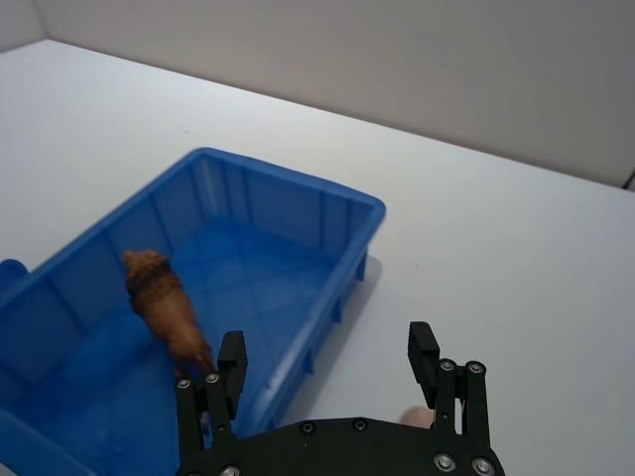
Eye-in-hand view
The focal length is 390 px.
Between the point at (592, 351) and the point at (526, 108), the one that lies farther from the camera is the point at (526, 108).
The depth of the point at (585, 219) is 15.1 in.
Relative to the camera, the point at (509, 419) sits at a depth of 10.0 in.
The depth at the point at (576, 290) is 12.9 in.
Judging by eye, the point at (373, 339) is 11.6 in from the camera.
